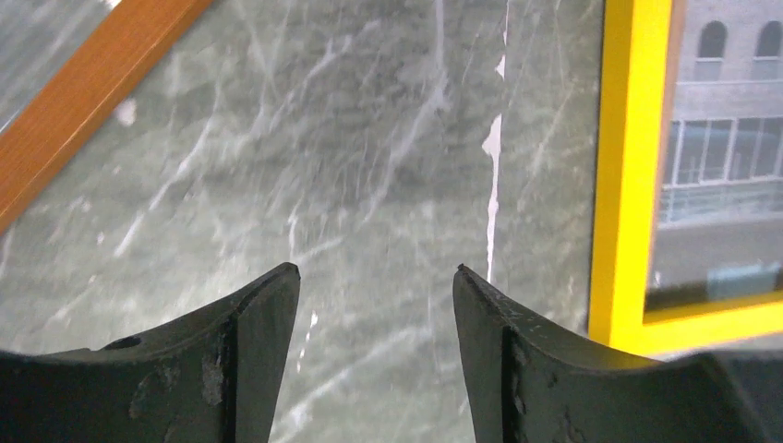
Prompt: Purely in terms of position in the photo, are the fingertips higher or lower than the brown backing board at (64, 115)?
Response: lower

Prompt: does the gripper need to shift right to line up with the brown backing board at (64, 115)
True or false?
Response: false

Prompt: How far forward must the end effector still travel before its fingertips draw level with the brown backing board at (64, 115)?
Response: 5.1cm

